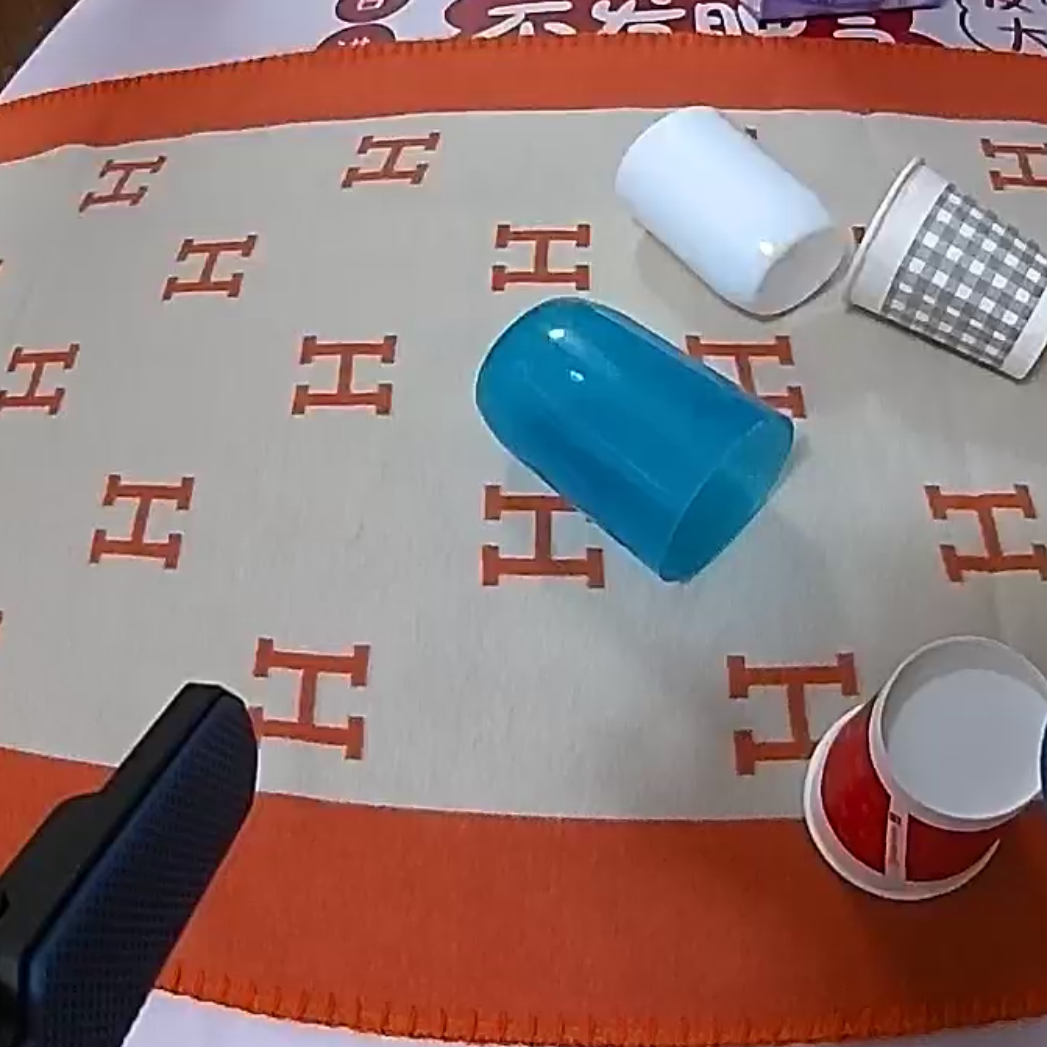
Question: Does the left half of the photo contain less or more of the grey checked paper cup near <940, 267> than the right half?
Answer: less

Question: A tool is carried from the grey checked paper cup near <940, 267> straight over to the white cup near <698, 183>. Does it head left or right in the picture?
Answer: left

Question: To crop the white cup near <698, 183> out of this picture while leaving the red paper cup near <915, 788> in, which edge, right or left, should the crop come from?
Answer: left

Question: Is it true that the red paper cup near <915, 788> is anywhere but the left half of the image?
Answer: yes

